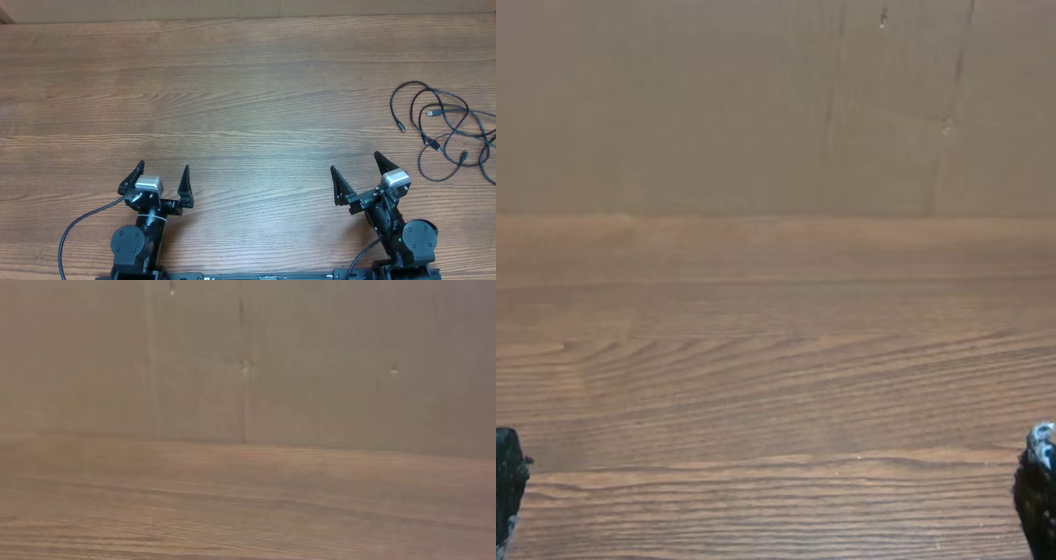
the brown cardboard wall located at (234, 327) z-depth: 61.4 cm
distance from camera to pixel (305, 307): 58.7 cm
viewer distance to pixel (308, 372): 61.1 cm
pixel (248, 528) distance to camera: 44.9 cm
